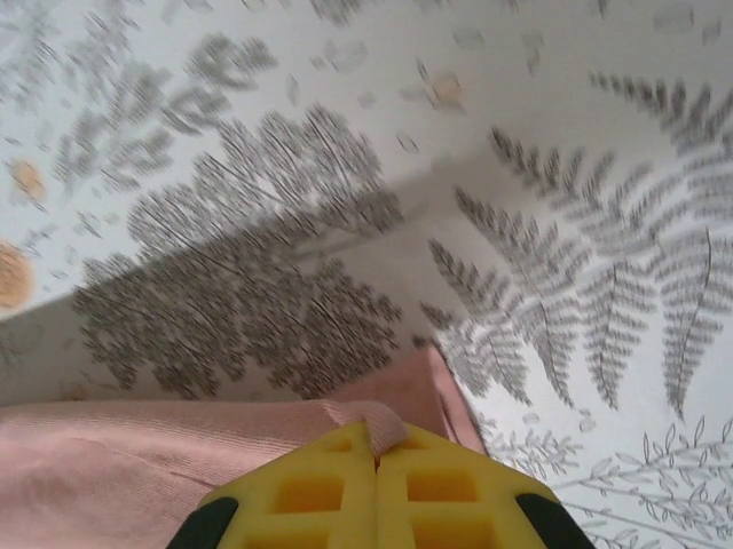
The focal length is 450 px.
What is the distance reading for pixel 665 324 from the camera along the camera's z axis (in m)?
0.13

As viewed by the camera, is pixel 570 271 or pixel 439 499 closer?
pixel 439 499

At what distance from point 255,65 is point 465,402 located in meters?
0.13

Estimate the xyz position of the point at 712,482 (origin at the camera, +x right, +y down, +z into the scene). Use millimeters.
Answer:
(104, 63, 134)

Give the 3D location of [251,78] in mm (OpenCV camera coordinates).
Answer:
(-39, -65, 148)

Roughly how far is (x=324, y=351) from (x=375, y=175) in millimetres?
65

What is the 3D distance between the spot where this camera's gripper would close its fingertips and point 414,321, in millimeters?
62

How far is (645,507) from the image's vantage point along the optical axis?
0.14m

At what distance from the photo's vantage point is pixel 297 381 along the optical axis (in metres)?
0.17

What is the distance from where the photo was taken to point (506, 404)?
14.8 centimetres

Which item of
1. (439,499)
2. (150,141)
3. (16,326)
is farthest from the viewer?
(16,326)

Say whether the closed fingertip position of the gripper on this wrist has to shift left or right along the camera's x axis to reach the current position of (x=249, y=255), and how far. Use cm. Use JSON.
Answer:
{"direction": "left", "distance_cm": 4.5}

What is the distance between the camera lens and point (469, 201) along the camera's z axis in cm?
13.7

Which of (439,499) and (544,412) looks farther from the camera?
(544,412)

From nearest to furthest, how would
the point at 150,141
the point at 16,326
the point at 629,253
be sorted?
1. the point at 629,253
2. the point at 150,141
3. the point at 16,326

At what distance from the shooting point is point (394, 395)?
0.510ft

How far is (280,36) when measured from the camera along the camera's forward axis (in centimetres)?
14.2

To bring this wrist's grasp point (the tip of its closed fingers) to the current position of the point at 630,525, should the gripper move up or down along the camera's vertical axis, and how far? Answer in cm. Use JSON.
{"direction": "down", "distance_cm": 4.7}

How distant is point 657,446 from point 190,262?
0.17m

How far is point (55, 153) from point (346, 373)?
0.480 feet

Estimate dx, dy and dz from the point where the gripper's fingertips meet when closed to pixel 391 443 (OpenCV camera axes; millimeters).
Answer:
(3, -5, -13)

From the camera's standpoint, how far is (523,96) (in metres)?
0.13

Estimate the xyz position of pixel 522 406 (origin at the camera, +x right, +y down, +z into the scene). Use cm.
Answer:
(5.0, 4.4, 14.6)

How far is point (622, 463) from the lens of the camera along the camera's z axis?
14.1cm

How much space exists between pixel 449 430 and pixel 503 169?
0.288ft

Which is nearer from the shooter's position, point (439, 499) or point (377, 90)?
point (439, 499)

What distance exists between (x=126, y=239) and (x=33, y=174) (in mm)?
51
